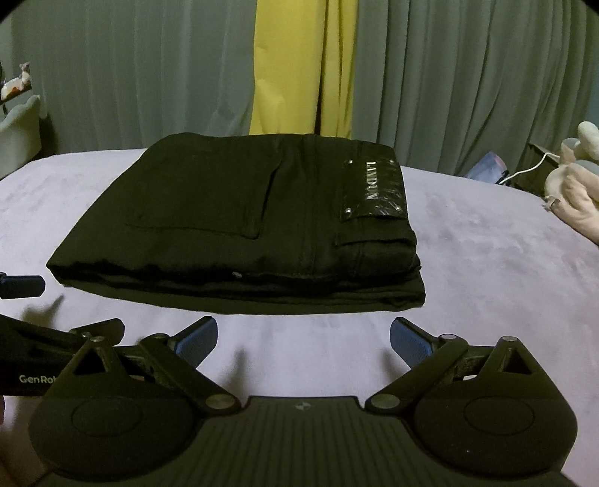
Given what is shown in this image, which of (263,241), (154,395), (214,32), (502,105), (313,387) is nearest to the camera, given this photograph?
(154,395)

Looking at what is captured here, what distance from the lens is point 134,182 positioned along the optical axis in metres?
0.271

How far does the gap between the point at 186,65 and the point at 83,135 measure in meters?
0.723

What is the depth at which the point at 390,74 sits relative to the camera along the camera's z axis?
820 mm

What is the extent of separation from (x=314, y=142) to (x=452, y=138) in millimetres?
983

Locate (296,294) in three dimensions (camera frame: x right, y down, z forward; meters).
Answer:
(-0.007, 0.033, 0.227)

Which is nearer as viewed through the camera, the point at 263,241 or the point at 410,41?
the point at 263,241

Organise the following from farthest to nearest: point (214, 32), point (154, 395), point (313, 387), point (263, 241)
point (214, 32)
point (263, 241)
point (313, 387)
point (154, 395)

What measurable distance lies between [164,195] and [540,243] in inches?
19.40

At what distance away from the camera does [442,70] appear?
79.2 centimetres

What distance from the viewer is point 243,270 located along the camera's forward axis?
0.203 meters

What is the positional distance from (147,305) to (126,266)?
0.043 meters

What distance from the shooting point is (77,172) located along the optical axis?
379 mm

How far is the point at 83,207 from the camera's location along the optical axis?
0.293 metres

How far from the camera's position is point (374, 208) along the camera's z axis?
233 mm

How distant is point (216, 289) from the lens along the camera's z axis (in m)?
0.217

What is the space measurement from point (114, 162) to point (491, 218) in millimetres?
644

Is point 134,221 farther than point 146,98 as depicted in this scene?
No

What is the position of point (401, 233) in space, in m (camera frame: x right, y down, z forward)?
(0.079, -0.017, 0.218)

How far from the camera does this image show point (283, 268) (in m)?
0.205

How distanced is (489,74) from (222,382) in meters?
1.296

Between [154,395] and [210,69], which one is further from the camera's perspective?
[210,69]

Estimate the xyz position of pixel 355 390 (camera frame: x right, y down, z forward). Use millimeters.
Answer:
(37, 100, 183)
